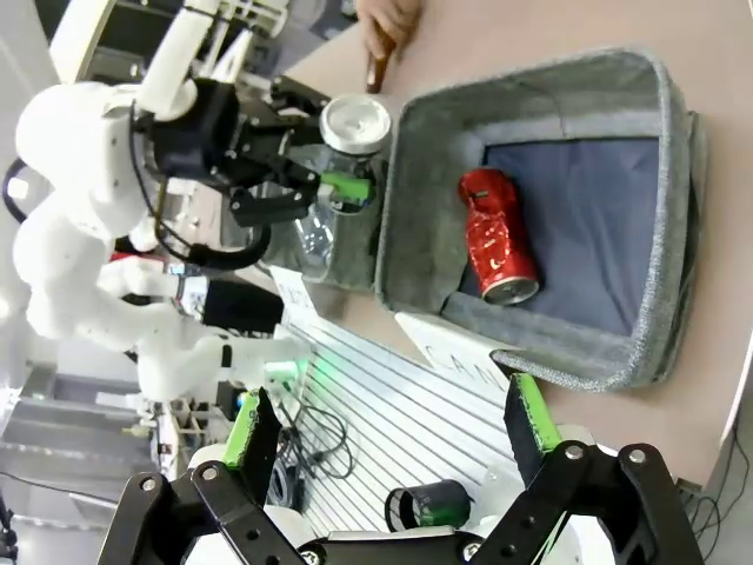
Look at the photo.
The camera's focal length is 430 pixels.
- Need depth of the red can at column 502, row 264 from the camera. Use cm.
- 36 cm
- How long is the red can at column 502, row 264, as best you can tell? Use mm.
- 130 mm
